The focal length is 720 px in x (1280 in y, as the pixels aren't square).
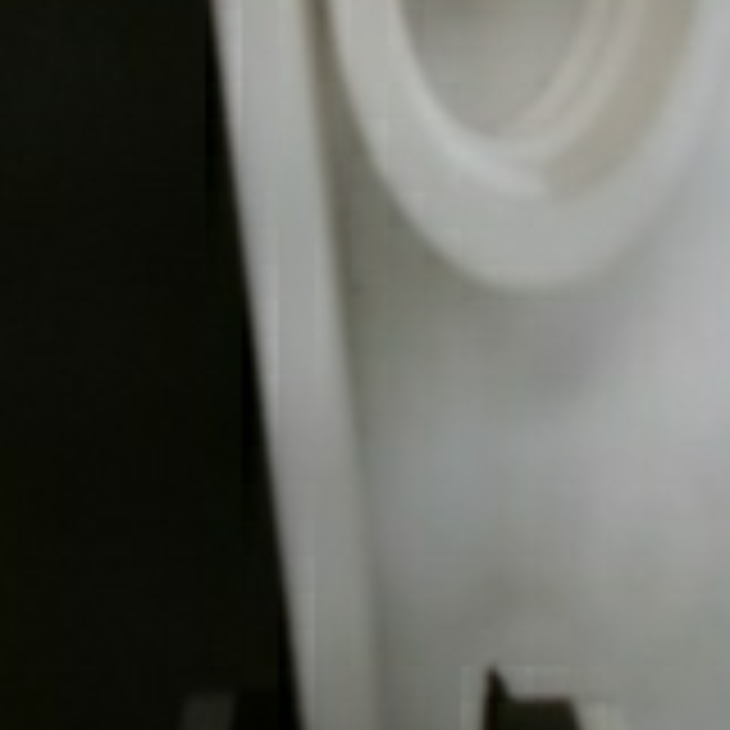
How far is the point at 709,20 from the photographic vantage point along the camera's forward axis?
0.058 m

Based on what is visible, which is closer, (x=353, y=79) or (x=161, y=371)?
(x=353, y=79)

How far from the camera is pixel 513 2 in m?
0.081

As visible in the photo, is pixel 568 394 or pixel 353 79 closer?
pixel 353 79

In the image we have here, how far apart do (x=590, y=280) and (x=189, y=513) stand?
0.194 ft

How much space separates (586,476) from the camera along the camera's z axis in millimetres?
90

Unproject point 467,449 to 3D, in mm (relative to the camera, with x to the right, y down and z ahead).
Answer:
(13, 6, 90)

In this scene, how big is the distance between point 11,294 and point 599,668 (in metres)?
0.085

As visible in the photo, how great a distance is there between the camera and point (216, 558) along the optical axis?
0.107 meters

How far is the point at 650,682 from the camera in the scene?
0.094m

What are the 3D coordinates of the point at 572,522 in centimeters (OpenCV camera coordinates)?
(2.6, 1.1, 9.1)

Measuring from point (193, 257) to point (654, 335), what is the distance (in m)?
0.060

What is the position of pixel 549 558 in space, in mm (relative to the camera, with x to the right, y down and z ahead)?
(23, 14, 92)

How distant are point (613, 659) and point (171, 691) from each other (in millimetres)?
64

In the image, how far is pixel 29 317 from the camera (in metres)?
0.102

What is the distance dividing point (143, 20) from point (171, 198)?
14 millimetres

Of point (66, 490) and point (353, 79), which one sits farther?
point (66, 490)

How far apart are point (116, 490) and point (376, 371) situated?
4.3cm

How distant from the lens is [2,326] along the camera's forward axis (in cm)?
10.2

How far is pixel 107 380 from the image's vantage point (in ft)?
0.338

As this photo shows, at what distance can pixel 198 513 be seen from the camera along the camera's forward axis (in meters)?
0.106
